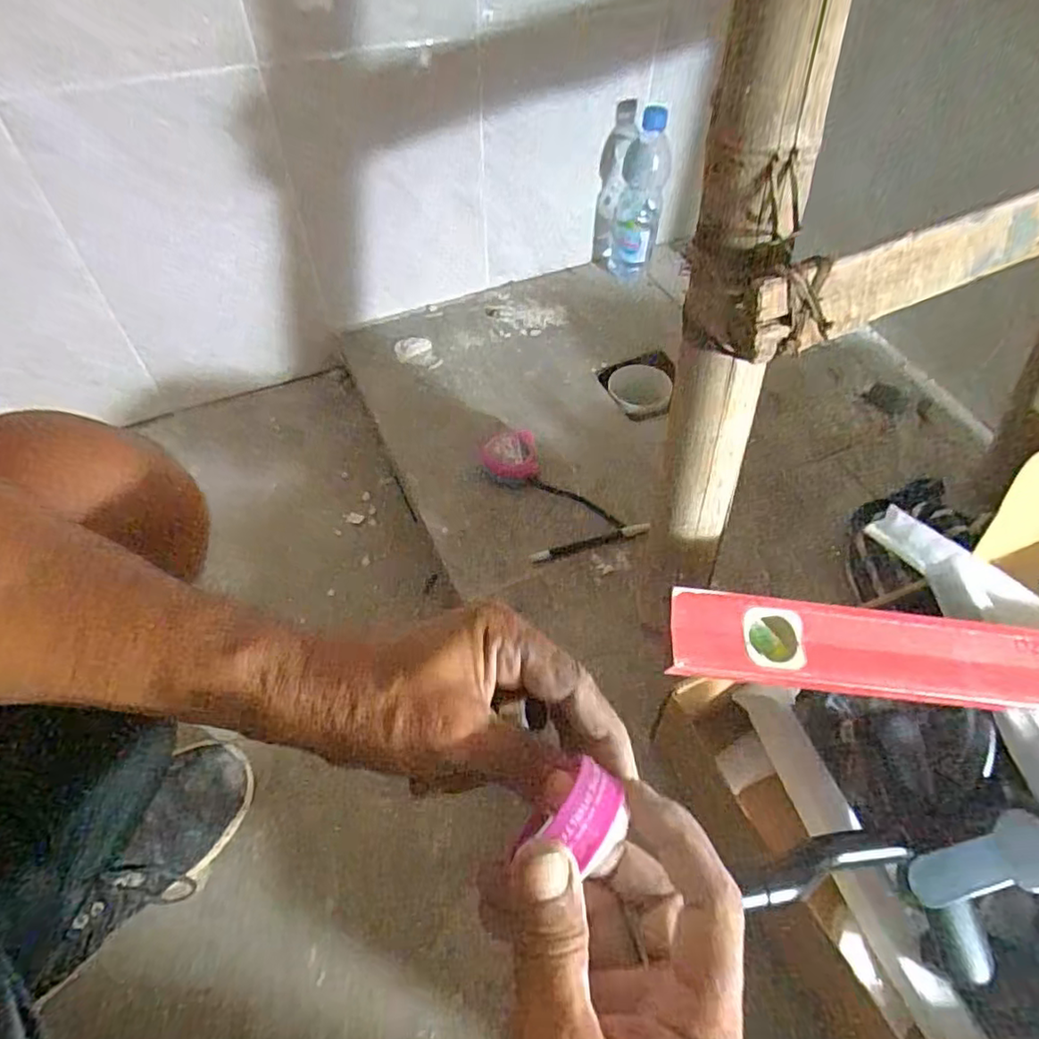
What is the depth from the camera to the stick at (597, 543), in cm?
70.2
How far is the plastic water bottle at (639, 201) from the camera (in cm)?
94.5
